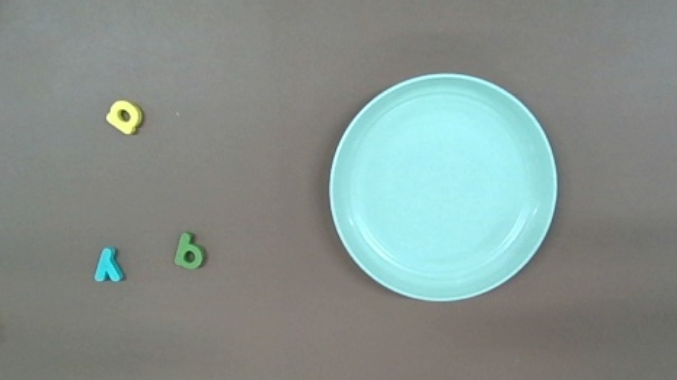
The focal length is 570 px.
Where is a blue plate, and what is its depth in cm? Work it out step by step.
Position in the image: (444, 171)
Opposite edges: (362, 268), (524, 106)
Size in pixels = sqrt((524 - 362)^2 + (268 - 106)^2) = 229 px
Real size ≈ 19.9 cm
Distance = focal length * real size / size in pixels = 570 * 19.9 / 229 = 49.5 cm
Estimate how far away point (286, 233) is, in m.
0.528
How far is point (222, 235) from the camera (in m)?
0.528
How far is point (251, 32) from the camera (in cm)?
48.0
